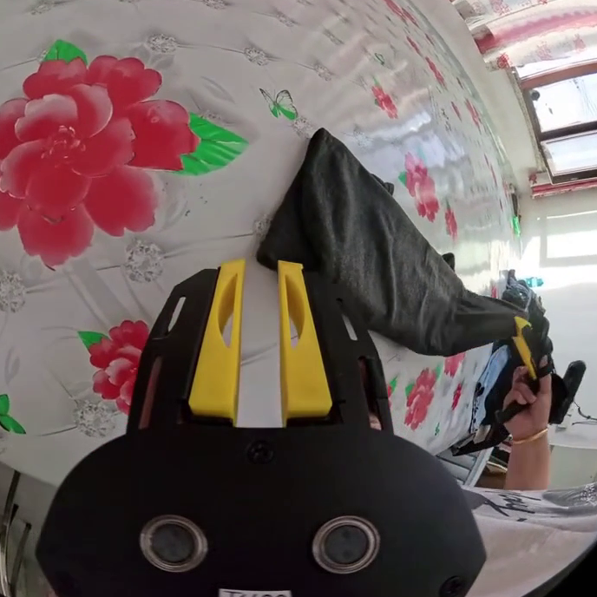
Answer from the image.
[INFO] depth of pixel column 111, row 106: 12 cm
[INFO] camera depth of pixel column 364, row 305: 29 cm
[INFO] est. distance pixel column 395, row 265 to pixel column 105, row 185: 35 cm
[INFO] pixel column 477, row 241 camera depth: 68 cm
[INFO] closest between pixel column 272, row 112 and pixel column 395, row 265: pixel column 272, row 112
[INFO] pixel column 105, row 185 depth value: 13 cm
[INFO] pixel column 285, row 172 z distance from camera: 23 cm
